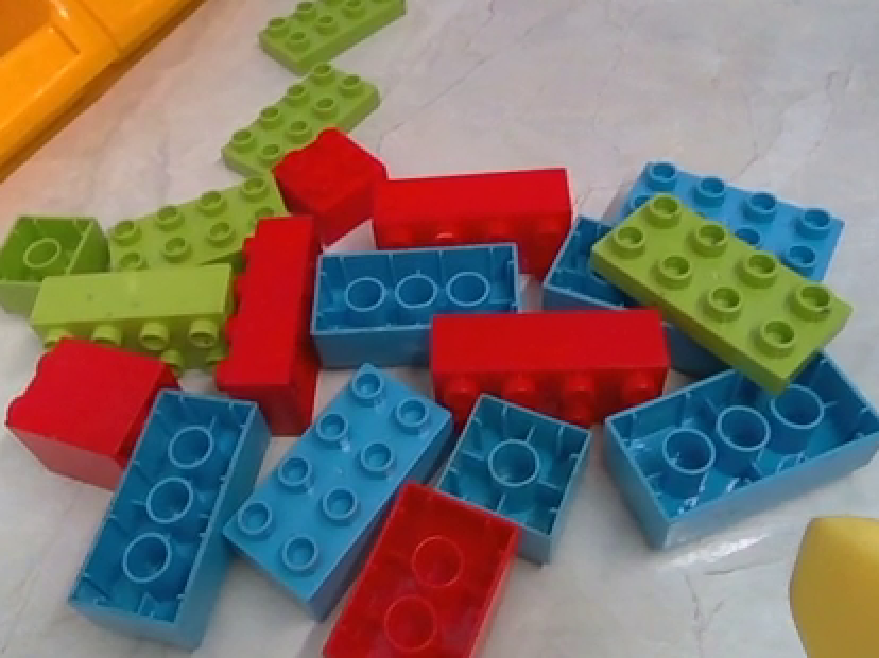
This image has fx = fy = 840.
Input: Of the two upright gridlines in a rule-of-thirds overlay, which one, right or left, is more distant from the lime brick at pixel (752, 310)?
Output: left
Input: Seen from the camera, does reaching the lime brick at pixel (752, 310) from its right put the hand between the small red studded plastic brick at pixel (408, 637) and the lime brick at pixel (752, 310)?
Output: no
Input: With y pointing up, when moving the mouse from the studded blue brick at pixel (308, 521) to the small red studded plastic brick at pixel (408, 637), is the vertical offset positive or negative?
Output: negative
